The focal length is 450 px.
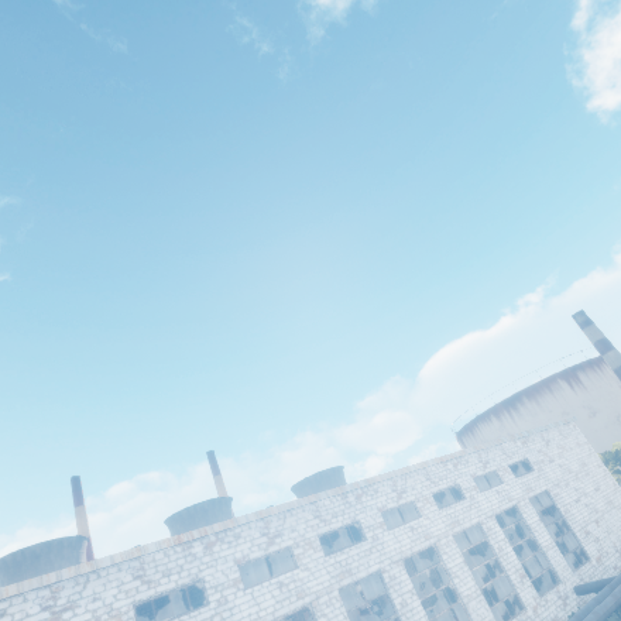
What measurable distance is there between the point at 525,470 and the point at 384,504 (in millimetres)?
16706

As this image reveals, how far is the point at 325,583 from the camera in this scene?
66.2 feet

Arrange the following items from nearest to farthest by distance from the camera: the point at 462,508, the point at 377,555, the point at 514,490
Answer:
the point at 377,555, the point at 462,508, the point at 514,490

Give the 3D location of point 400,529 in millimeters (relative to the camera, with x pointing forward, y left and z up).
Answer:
(24253, -4964, -12550)

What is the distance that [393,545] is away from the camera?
76.7ft

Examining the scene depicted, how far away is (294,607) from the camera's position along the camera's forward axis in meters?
18.8

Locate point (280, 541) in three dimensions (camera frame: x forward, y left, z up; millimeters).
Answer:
(20437, 1455, -11204)

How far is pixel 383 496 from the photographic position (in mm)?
25185

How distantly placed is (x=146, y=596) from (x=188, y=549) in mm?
2347

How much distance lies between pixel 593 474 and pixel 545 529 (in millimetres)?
10756

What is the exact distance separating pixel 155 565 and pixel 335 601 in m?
8.49

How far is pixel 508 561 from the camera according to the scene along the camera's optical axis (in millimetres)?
26745

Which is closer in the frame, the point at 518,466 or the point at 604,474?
the point at 518,466

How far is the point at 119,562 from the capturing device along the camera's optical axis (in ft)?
54.0

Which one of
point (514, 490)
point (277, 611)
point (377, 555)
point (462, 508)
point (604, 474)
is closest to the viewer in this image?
point (277, 611)

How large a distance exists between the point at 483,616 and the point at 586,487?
18.2 m

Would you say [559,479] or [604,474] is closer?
[559,479]

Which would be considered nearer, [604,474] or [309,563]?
[309,563]

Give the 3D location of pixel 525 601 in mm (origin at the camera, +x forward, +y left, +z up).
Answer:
(25365, -12598, -17433)

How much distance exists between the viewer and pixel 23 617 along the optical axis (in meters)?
14.3

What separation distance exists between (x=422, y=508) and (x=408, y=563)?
22.5 meters

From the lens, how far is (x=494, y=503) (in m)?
29.4

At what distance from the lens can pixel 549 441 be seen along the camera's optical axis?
123 ft
